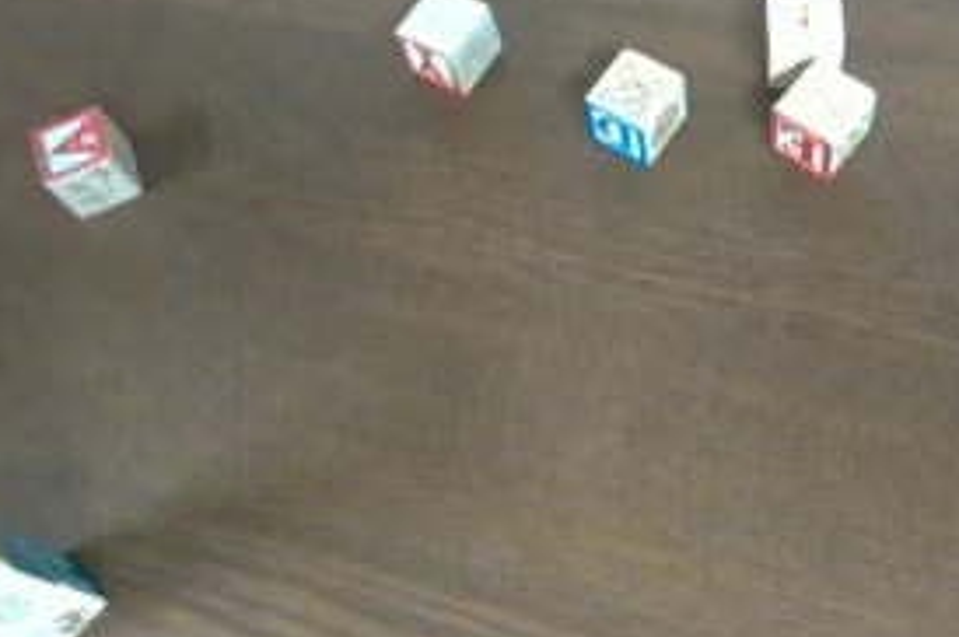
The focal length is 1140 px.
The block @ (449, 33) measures 39 millimeters across.
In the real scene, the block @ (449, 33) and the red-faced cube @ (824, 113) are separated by 164 millimeters, point to point.
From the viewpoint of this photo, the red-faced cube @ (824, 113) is 456 millimeters away.
